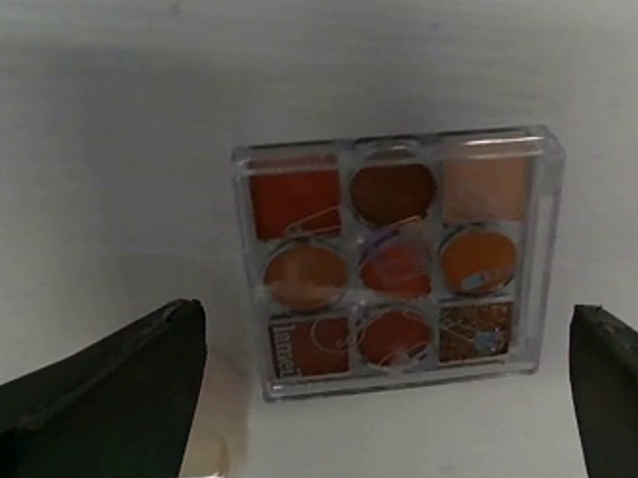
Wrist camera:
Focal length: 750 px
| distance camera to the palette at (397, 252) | 173 millimetres |
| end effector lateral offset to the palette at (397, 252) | right by 2 millimetres |
